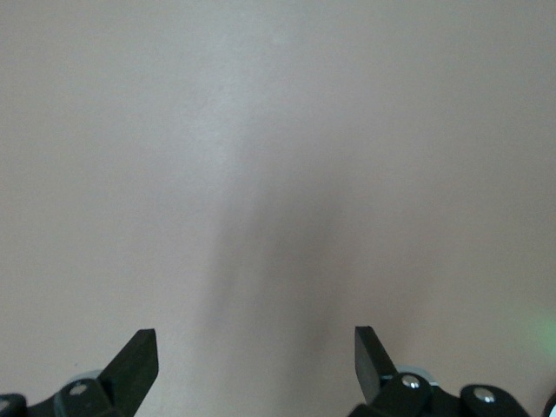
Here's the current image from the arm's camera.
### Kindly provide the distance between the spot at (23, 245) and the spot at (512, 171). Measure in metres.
That's roughly 0.622 m.

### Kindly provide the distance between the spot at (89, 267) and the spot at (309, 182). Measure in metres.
That's roughly 0.292 m.

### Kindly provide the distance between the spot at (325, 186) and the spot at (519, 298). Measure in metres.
That's roughly 0.323 m.

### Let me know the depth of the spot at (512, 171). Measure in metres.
Approximately 0.437 m.

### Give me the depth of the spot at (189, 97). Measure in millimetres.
It's roughly 391 mm from the lens.

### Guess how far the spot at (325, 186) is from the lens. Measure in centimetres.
42.1 cm.

